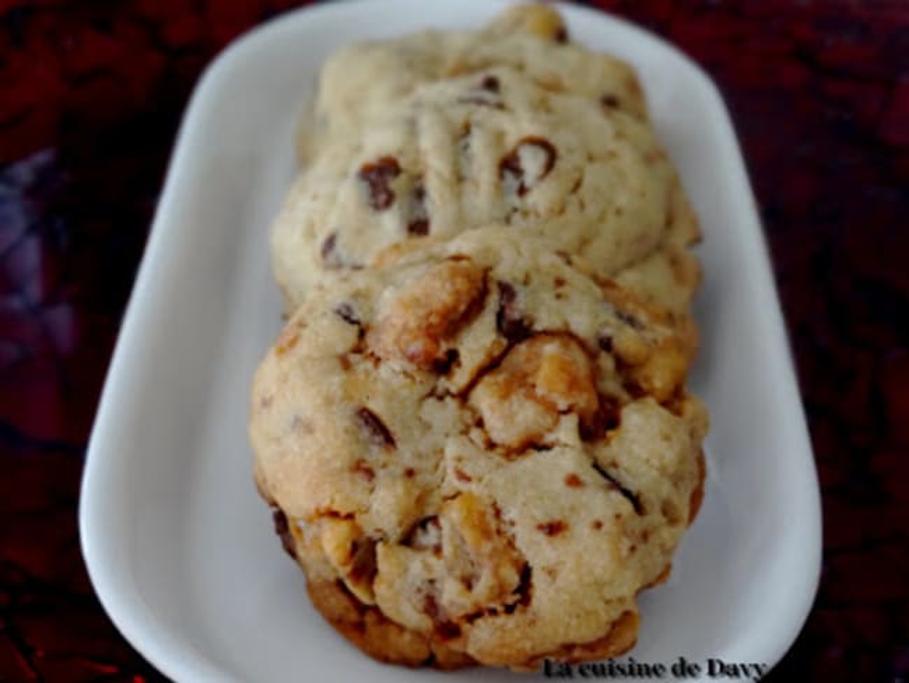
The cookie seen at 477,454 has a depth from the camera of 242 millimetres.
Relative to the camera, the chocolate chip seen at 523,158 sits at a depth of 278 millimetres.
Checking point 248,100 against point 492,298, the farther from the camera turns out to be point 248,100.
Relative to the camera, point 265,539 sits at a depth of 269 millimetres.
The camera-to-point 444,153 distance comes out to 277 millimetres.
